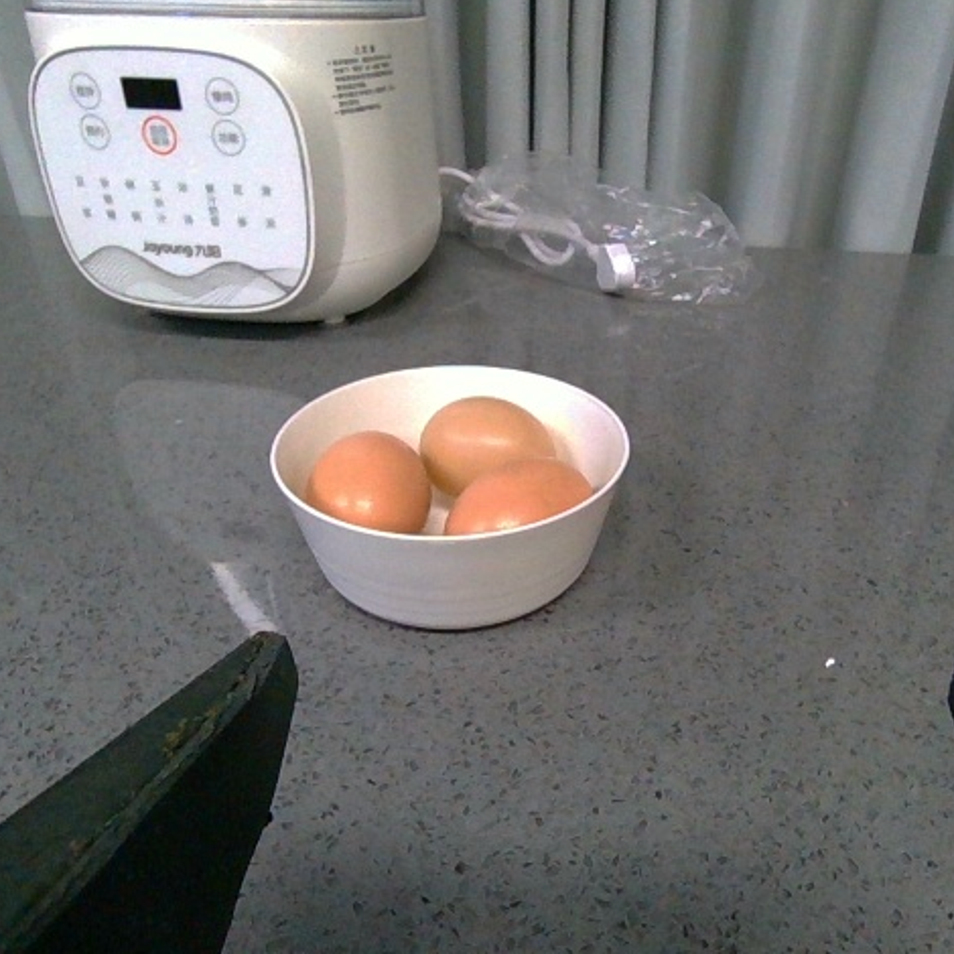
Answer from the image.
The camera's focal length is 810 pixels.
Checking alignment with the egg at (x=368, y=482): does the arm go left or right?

Left.

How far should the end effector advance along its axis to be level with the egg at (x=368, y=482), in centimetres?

Approximately 14.8 centimetres.

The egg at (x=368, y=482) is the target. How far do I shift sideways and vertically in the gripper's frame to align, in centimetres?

Left: 6.5 centimetres, down: 6.2 centimetres.

